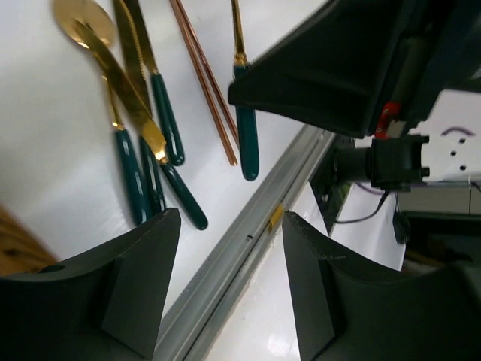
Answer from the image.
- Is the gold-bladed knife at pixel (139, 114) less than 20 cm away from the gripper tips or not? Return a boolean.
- true
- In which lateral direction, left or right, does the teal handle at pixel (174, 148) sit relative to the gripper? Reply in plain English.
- Relative to the gripper, the teal handle at pixel (174, 148) is on the left.
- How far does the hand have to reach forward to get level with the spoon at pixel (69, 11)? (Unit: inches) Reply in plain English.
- Measured along the approach axis, the fingertips are short of the spoon at pixel (69, 11) by 5.4 in.
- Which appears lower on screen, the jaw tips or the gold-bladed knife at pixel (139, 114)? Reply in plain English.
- The jaw tips are lower in the image.
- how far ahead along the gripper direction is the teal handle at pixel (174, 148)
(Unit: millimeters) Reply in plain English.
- Ignoring sideways offset, the teal handle at pixel (174, 148) is ahead of the fingertips along the tool axis by 107 mm.
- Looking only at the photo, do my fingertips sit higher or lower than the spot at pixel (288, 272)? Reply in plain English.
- The fingertips are higher in the photo.
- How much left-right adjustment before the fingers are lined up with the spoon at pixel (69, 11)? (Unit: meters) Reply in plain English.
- The off-center distance of the spoon at pixel (69, 11) from the gripper centerline is 0.114 m to the left.
